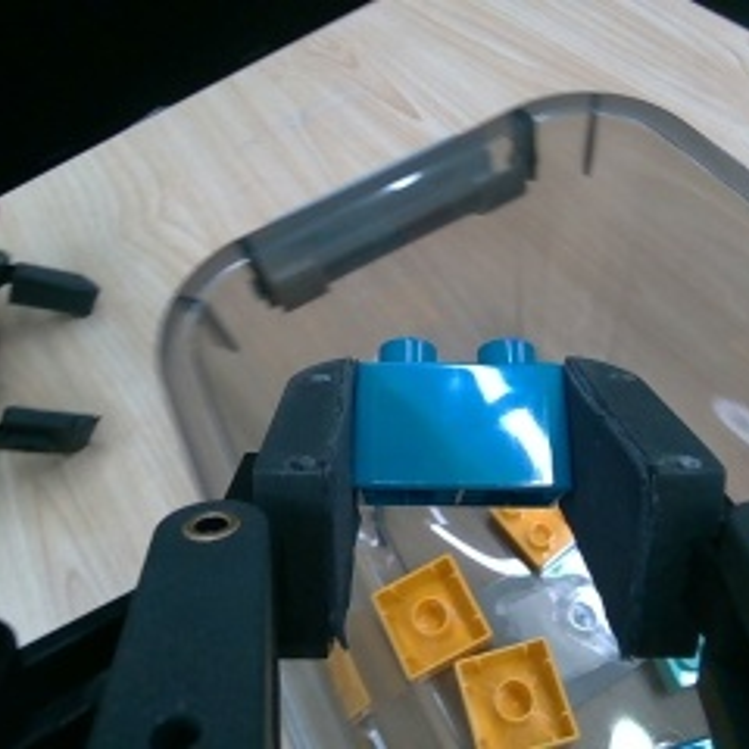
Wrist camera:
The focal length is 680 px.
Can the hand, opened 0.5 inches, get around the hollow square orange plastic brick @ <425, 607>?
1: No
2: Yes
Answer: 1
